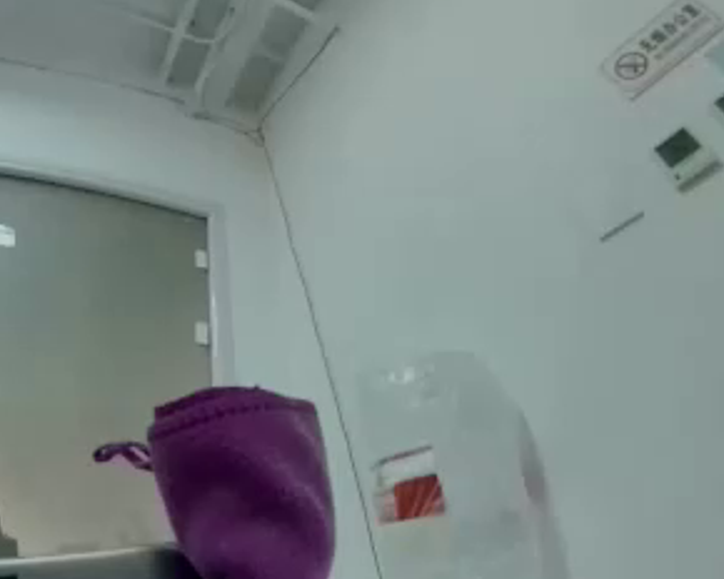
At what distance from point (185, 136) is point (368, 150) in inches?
44.09

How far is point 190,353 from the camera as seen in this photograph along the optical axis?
1140 mm

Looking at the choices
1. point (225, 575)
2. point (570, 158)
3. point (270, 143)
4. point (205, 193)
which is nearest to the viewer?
point (225, 575)

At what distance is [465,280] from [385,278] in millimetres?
260

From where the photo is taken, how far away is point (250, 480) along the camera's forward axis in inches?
3.47

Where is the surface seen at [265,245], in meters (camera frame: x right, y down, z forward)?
(-0.409, -0.200, 1.639)

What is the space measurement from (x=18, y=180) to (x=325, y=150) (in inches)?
47.47

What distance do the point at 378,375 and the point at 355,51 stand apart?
4.835 feet

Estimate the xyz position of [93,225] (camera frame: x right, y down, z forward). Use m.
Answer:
(-0.968, -0.292, 1.212)

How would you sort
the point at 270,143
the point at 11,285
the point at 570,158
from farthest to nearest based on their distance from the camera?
the point at 270,143 > the point at 11,285 > the point at 570,158

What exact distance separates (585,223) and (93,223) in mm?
1485

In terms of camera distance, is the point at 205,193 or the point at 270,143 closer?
the point at 205,193

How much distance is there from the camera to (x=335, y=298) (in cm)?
121.2

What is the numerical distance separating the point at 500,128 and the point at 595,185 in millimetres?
285

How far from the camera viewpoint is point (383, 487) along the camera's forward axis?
0.541 metres

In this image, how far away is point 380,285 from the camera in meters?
1.069

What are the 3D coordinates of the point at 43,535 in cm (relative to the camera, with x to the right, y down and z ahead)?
(-74.1, 54.4, 55.0)

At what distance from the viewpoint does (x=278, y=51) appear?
7.309 feet

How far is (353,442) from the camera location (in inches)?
37.84

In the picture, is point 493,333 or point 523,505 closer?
point 523,505

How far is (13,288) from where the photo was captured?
87.8cm

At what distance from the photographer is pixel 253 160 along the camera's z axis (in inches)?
79.97

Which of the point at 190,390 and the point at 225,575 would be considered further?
the point at 190,390
